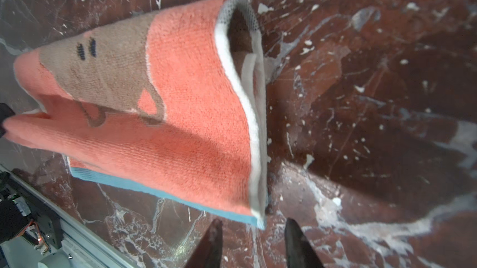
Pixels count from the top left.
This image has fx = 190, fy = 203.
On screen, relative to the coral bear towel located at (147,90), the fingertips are lower.
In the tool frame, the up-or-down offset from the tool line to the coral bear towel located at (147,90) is 4.7cm up.
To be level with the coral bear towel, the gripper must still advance 6.1cm.
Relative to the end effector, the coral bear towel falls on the left.
